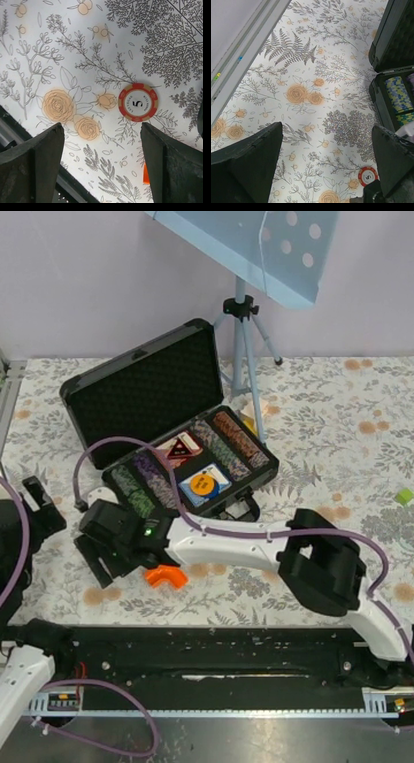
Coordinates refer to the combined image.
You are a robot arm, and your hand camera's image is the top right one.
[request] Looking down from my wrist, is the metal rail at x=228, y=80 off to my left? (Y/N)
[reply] Y.
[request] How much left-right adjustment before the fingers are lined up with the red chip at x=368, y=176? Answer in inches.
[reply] 3.1 right
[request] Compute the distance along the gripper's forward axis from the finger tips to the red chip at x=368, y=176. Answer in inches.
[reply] 1.5
